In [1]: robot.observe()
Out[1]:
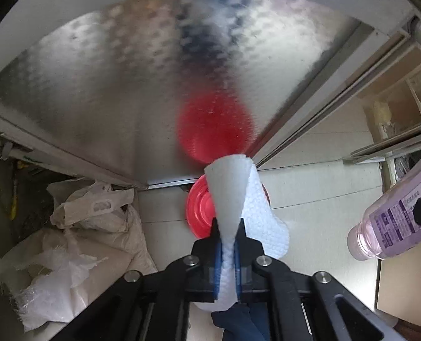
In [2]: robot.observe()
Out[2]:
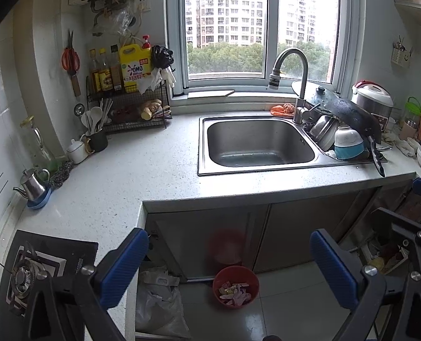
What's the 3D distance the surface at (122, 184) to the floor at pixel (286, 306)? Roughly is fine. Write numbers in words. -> Ninety-eight centimetres.
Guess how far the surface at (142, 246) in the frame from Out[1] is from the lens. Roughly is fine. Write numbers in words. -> Fifty-two centimetres.
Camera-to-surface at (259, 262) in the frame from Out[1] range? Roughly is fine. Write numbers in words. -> Eight centimetres.
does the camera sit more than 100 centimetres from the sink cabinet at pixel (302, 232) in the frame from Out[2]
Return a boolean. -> False
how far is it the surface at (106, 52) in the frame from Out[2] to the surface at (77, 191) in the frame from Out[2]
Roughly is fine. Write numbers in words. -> Fifty-six centimetres.
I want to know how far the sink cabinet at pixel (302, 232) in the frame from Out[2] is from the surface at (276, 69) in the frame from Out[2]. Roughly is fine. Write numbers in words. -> Sixty-one centimetres.
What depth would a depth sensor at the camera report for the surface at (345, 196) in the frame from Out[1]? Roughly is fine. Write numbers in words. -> Sixty-six centimetres.
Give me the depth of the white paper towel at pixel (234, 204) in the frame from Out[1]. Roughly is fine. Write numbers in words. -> Twelve centimetres.
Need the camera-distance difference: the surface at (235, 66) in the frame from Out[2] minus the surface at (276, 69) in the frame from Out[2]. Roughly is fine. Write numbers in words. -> Thirty centimetres.
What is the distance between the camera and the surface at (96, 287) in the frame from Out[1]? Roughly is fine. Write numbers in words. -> Thirty-three centimetres.
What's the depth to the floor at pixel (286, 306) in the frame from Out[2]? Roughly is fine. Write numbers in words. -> Seventy-six centimetres.
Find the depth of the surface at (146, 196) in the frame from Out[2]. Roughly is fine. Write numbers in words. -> Forty-seven centimetres.
